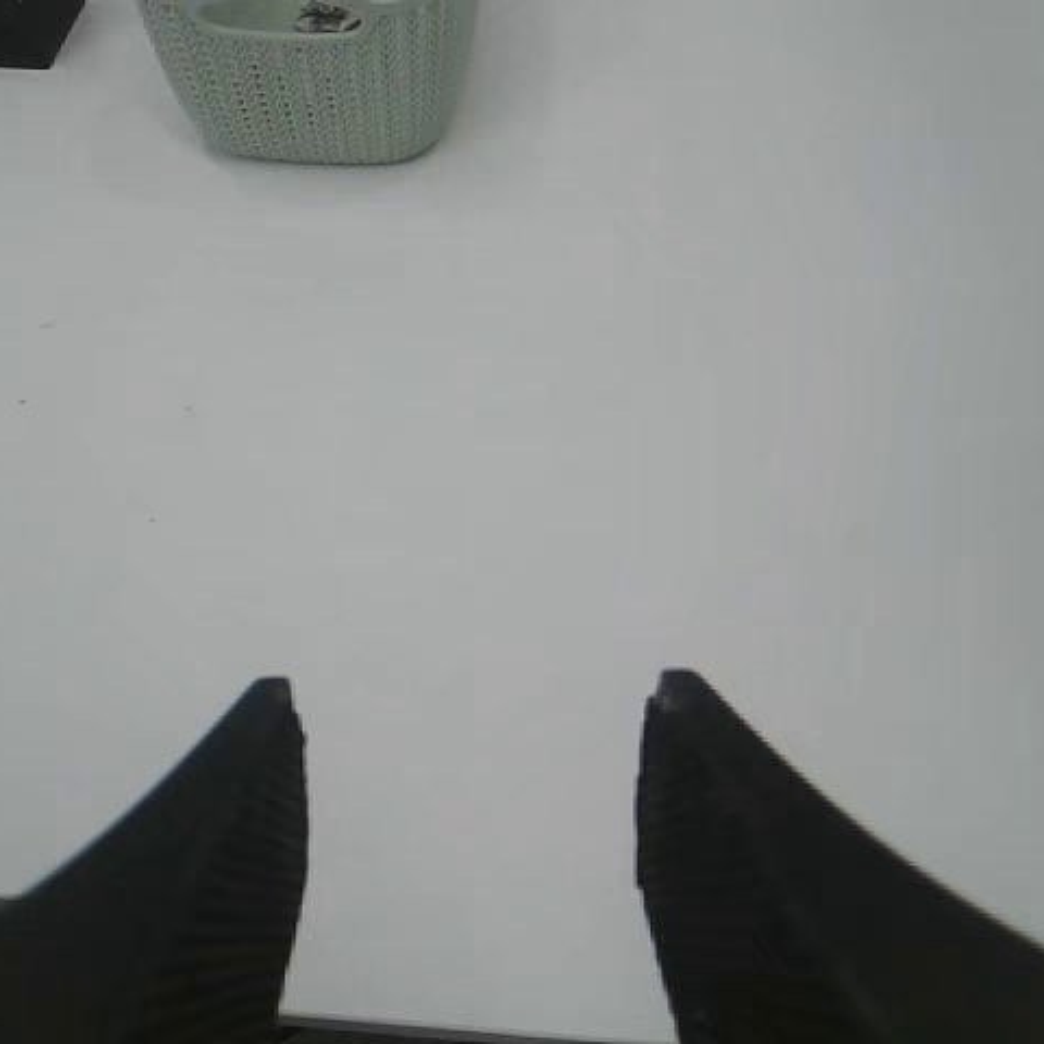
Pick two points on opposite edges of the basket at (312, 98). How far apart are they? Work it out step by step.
True span: about 13.3 cm
Opposite edges: (170, 82), (460, 82)
Span in the image = 460 - 170 = 290 px
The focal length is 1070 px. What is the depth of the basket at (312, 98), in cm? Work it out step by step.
Distance = focal length * true span / span in the image = 1070 * 13.3 / 290 = 49.1 cm
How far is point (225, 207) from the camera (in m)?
0.506
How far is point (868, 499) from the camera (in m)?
0.405
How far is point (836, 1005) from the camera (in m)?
0.063
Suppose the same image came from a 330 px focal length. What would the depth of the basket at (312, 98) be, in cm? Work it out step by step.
Distance = focal length * true span / span in the image = 330 * 13.3 / 290 = 15.1 cm
